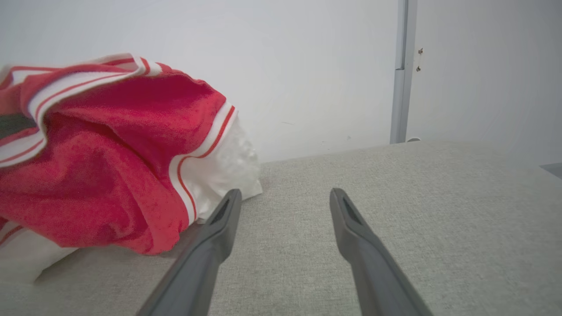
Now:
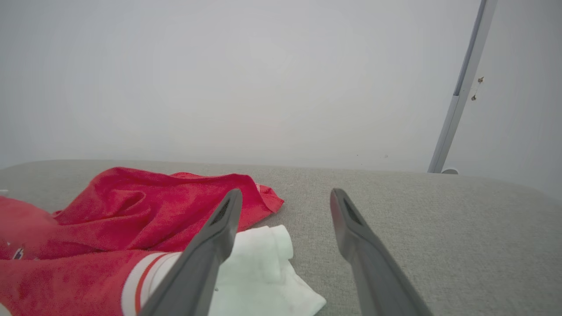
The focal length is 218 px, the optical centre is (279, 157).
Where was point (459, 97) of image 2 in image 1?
[405, 71]
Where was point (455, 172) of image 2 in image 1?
[418, 139]
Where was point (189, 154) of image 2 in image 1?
hidden
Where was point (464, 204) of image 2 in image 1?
[407, 166]
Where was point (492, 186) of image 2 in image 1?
[436, 145]
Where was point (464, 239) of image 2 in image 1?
[403, 195]
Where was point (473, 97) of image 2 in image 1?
[417, 68]
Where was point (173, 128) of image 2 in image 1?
hidden
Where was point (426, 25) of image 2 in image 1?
[358, 11]
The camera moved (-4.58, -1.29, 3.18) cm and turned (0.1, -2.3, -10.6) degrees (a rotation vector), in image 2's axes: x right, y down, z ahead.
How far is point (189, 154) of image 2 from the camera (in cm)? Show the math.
Match in image 1: hidden, so can't triangulate
Depth ≈ 56.5 cm
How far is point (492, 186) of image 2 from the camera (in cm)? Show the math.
Match in image 1: (436, 145)
Lens distortion: too large to triangulate
Depth ≈ 32.0 cm
